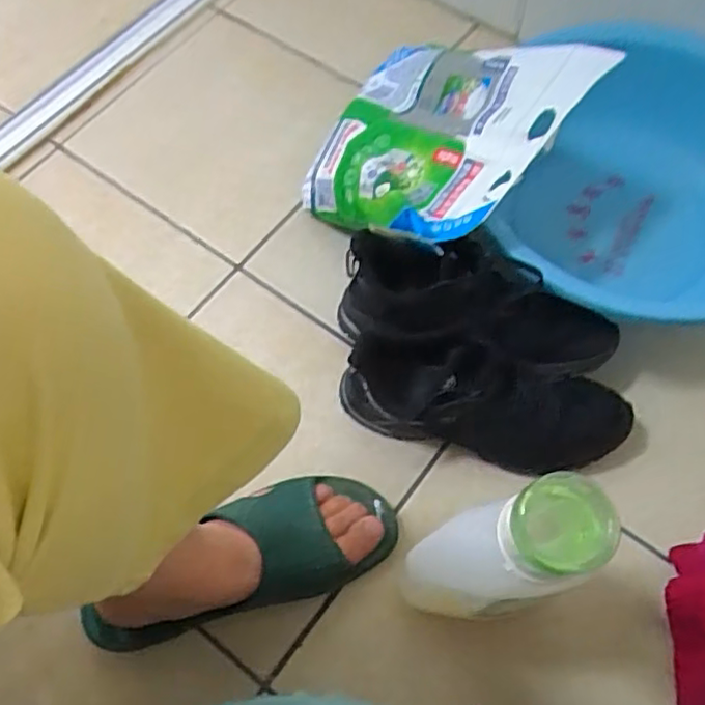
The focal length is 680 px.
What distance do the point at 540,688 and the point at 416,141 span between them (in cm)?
53.1

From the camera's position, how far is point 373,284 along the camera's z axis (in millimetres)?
669

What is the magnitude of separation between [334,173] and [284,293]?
146mm

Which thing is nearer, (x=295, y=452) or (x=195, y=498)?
(x=195, y=498)

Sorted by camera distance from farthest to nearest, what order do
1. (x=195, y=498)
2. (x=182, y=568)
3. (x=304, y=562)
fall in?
(x=304, y=562), (x=182, y=568), (x=195, y=498)

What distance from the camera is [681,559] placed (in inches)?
23.28

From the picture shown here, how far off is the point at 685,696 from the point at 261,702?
33.4 centimetres

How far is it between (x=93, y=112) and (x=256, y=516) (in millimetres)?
647

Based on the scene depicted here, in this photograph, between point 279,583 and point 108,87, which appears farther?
point 108,87

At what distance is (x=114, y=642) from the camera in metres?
0.563

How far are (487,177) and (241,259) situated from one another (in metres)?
0.305

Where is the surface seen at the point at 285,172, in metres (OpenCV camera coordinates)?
(-0.085, -0.229, 0.865)

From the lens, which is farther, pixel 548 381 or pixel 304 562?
pixel 548 381

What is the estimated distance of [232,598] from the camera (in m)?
0.542

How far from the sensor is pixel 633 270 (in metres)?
0.756

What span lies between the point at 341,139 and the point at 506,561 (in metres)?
0.520

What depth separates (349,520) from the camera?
62.5cm

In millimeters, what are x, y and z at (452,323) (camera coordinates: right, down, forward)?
(93, -27, 634)

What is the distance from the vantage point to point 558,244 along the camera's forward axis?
0.737 meters

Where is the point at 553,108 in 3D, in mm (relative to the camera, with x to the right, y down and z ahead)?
(180, -220, 612)

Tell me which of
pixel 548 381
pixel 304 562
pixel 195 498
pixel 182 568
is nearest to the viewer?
pixel 195 498

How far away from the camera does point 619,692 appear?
572 millimetres

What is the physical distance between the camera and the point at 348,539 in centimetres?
61.1
